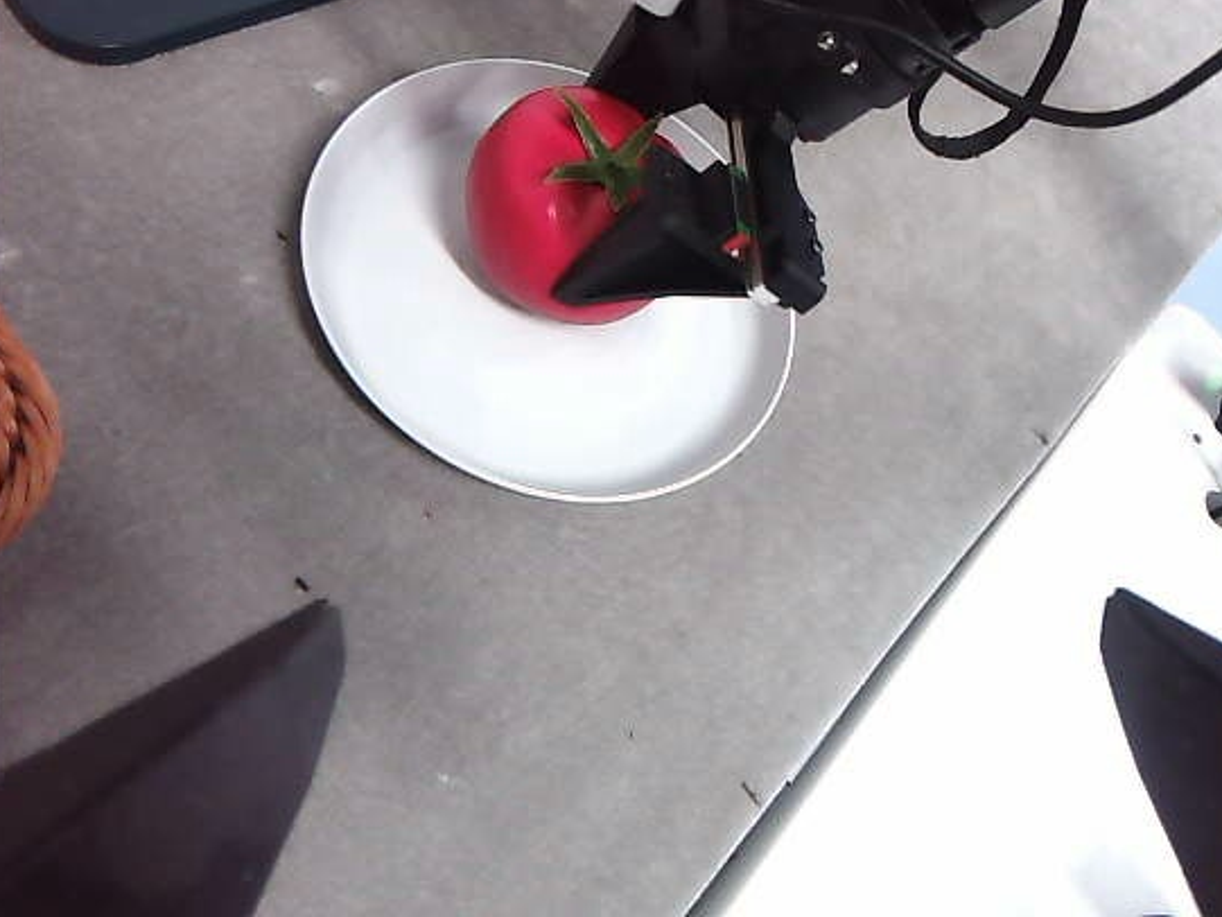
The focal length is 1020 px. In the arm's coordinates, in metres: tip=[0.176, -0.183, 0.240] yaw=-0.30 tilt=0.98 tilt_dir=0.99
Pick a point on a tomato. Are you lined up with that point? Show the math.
Tomato: pixel (552, 184)
Spot straight below the gripper: (443, 864)
Gap right in the picture ≈ -0.004 m
Gap up in the picture ≈ 0.195 m
Picture right, in the arm's axes = (cos(yaw), sin(yaw)) = (cos(-0.30), sin(-0.30)) = (0.955, -0.296)
Picture up, in the arm's axes = (-sin(yaw), cos(yaw)) = (0.296, 0.955)
Move = gap right × picture right + gap up × picture up = -0.004 × (0.955, -0.296) + 0.195 × (0.296, 0.955) = (0.054, 0.187) m
New position = tip + move = (0.176, -0.183) + (0.054, 0.187) = (0.230, 0.004) m
Distance to move = √(0.054² + 0.187²) = 0.195 m
Lined up (within 0.02 m)? 0.195 ≥ 0.02, so no
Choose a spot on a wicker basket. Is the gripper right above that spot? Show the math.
Wicker basket: pixel (23, 418)
Spot straight below the gripper: (443, 864)
Gap right in the picture ≈ -0.120 m
Gap up in the picture ≈ 0.081 m
Picture right, in the arm's axes = (cos(yaw), sin(yaw)) = (cos(-0.30), sin(-0.30)) = (0.955, -0.296)
Picture up, in the arm's axes = (-sin(yaw), cos(yaw)) = (0.296, 0.955)
Move = gap right × picture right + gap up × picture up = -0.120 × (0.955, -0.296) + 0.081 × (0.296, 0.955) = (-0.091, 0.113) m
New position = tip + move = (0.176, -0.183) + (-0.091, 0.113) = (0.085, -0.070) m
Distance to move = √((-0.091)² + 0.113²) = 0.145 m
Lined up (within 0.02 m)? 0.145 ≥ 0.02, so no
